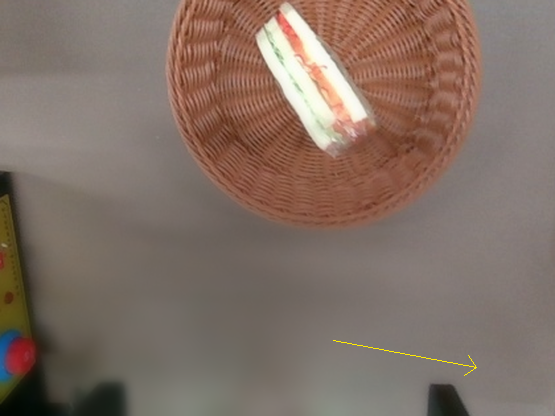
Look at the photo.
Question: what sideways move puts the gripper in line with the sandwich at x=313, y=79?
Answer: 0.9 cm to the right.

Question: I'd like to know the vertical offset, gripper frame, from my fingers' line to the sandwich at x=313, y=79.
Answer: 13.1 cm up.

